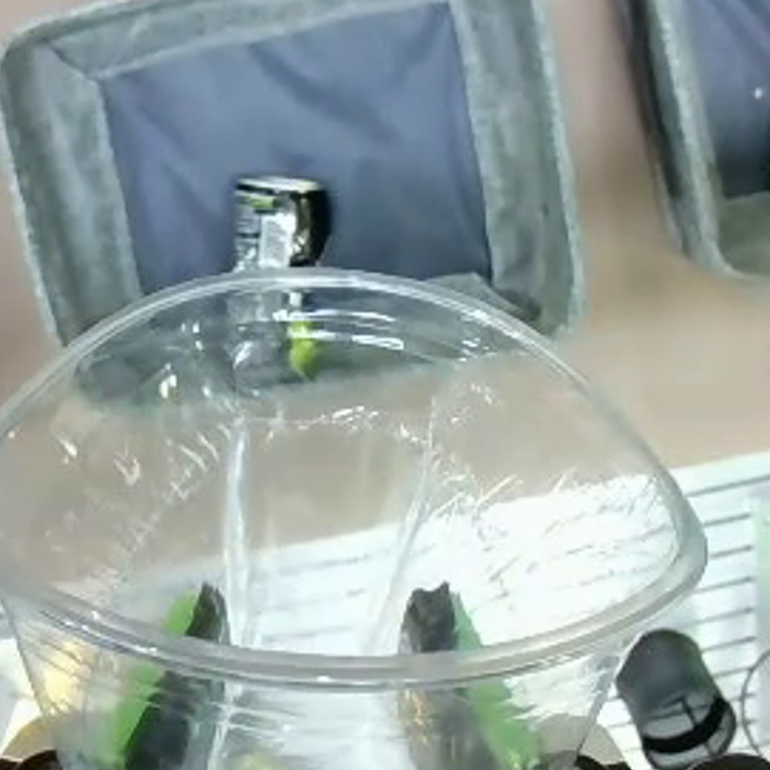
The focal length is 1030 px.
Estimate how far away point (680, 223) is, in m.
0.56
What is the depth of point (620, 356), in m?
0.61
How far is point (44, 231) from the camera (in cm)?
55.1
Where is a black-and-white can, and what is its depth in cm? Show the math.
Pixel: (285, 214)
Edge pixels: (237, 223), (328, 223)
Apparent size = 328 - 237 = 91 px
Real size ≈ 5.2 cm
Distance from the camera = focal length * real size / apparent size = 1030 * 5.2 / 91 = 58.9 cm
